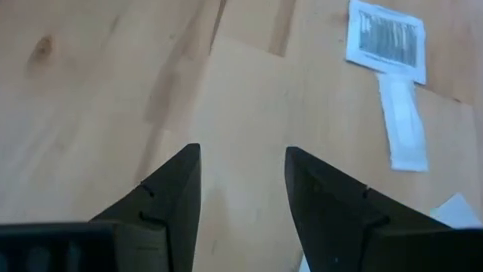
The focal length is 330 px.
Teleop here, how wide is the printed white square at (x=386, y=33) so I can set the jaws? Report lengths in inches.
Roughly 2.2 in.

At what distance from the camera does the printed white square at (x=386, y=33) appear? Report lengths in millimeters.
Close to 216 mm.

